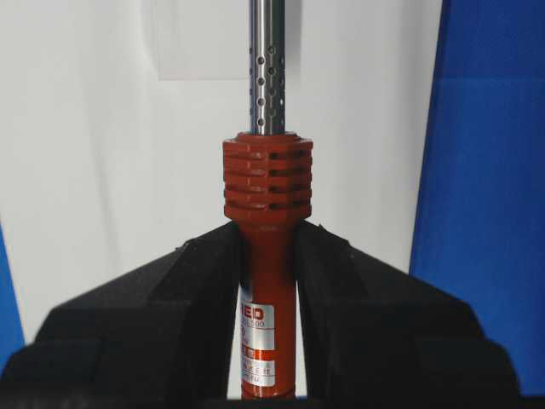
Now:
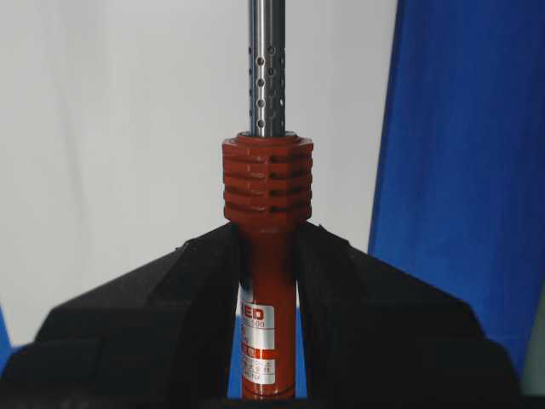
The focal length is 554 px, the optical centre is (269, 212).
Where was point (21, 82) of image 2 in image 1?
[80, 175]
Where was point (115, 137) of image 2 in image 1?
[165, 226]
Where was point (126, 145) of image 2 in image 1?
[176, 233]
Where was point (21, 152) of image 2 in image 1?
[76, 240]
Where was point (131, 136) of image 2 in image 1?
[181, 225]
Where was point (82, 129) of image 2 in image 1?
[134, 219]
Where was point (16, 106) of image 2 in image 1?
[74, 197]
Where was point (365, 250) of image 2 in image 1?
hidden
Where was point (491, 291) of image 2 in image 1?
[543, 380]
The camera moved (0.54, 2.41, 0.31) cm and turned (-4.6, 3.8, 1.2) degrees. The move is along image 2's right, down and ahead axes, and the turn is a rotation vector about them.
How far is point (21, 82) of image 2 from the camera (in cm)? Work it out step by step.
Same point in image 1: (80, 175)
Lens distortion: small
Corrected for the turn = (80, 175) rotated by (4.6, -3.8, -1.2) degrees = (35, 133)
Parallax in y = 133 - 82 = 51 px
Pixels from centre = 133 - 212 = -79 px
Depth = (focal length * move down - pixels from centre * move ahead) / parallax = (554 * 2.41 - (-79) * 0.31) / 51 = (1335.14 - (-24.49)) / 51 = 1359.63 / 51 = 26.7 cm
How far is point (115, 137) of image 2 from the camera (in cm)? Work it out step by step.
Same point in image 1: (165, 226)
Lens distortion: small
Corrected for the turn = (165, 226) rotated by (4.6, -3.8, -1.2) degrees = (126, 184)
Parallax in y = 184 - 137 = 47 px
Pixels from centre = 184 - 212 = -28 px
Depth = (focal length * move down - pixels from centre * move ahead) / parallax = (554 * 2.41 - (-28) * 0.31) / 47 = (1335.14 - (-8.68)) / 47 = 1343.82 / 47 = 28.6 cm
